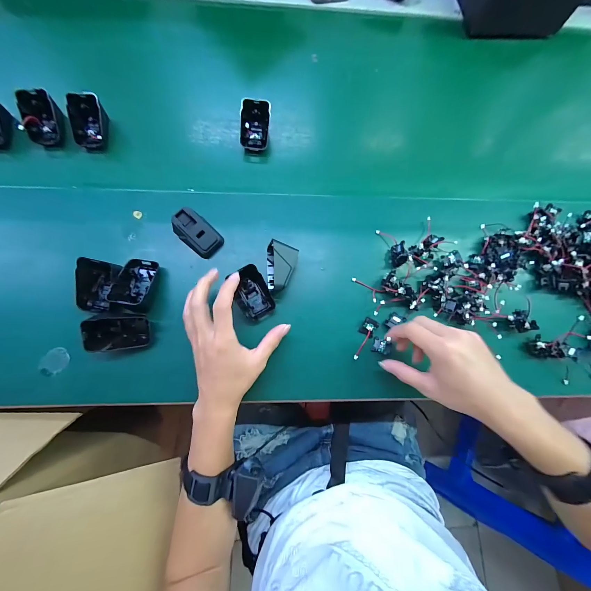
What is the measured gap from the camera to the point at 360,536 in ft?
1.057

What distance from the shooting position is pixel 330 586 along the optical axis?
10.54 inches

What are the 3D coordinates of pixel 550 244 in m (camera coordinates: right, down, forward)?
(0.375, -0.074, 0.387)

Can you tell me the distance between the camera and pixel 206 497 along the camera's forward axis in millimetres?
304

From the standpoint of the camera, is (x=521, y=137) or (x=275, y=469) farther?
(x=521, y=137)

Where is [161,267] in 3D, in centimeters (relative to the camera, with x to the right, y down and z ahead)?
(-18.6, -3.9, 36.5)

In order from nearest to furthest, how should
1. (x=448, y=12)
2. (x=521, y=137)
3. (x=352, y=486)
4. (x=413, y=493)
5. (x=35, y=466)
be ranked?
(x=35, y=466) < (x=352, y=486) < (x=413, y=493) < (x=448, y=12) < (x=521, y=137)

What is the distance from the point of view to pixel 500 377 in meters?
0.270

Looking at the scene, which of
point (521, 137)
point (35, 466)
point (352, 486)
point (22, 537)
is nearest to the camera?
point (22, 537)

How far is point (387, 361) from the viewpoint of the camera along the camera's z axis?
1.073ft

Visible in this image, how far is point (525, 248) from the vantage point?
0.379 metres

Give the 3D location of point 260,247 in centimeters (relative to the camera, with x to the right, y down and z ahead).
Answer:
(-5.1, -7.0, 38.4)

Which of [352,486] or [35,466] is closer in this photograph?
[35,466]

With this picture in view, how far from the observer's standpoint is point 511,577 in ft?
2.823

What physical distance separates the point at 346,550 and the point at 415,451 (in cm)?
24.6

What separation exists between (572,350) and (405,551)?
0.343 m

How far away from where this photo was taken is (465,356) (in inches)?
10.26

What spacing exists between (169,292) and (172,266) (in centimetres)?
3.7

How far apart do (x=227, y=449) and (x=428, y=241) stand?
0.391 m

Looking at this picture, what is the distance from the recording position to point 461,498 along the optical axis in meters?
0.859

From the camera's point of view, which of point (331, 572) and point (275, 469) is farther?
point (275, 469)

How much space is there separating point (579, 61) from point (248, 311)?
37.58 inches

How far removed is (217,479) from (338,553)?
15.6cm
